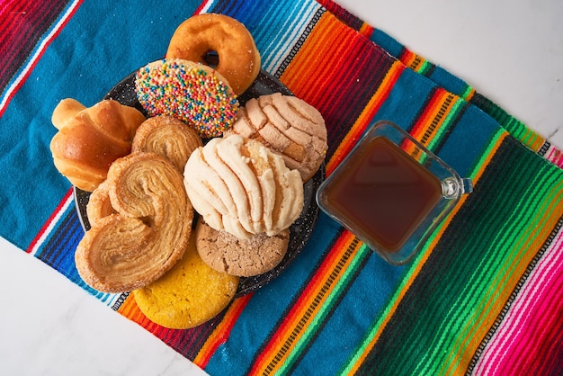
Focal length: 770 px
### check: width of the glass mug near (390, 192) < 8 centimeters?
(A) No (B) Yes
(A)

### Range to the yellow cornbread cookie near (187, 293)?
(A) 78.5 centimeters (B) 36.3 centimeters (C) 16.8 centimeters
(A)

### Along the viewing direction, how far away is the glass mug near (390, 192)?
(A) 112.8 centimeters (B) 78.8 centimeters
(B)

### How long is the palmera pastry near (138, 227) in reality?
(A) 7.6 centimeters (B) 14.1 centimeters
(B)

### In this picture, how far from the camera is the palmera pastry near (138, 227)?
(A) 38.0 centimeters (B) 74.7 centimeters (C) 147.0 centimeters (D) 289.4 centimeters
(B)

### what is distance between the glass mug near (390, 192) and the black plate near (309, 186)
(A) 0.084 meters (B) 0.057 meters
(A)

